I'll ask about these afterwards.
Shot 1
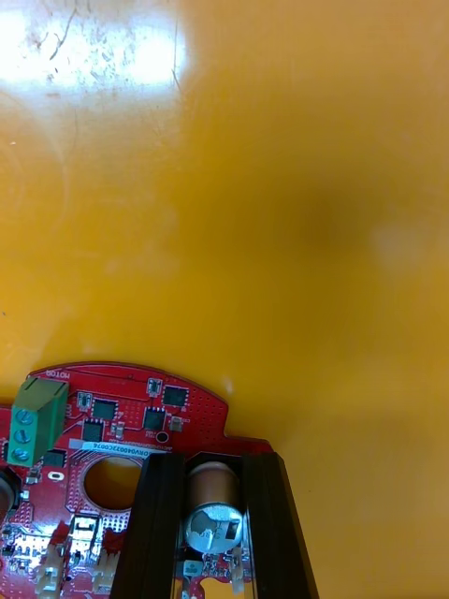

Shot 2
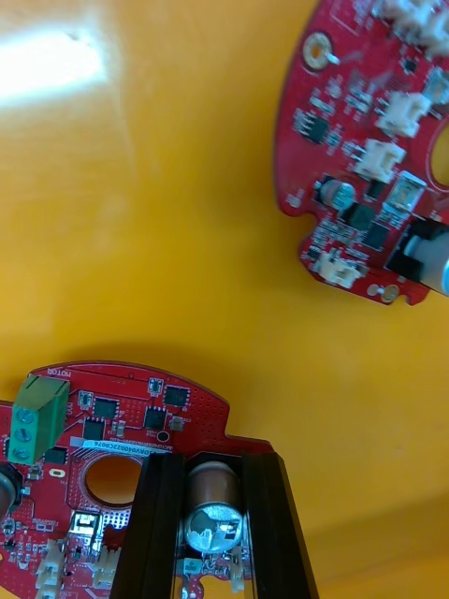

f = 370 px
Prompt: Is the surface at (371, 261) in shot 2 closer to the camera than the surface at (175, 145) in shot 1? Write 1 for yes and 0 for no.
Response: 0

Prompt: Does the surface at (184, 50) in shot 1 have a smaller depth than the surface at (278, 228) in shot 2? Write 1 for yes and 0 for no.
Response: 1

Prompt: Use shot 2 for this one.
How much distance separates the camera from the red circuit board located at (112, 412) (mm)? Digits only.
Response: 99

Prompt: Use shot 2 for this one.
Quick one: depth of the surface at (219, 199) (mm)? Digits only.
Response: 99

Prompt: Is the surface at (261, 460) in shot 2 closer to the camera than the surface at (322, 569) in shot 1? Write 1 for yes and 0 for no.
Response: 1

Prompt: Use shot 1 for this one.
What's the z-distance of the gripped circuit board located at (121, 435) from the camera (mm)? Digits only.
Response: 98

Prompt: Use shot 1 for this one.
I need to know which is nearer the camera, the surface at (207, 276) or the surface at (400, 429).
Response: surface at (207, 276)

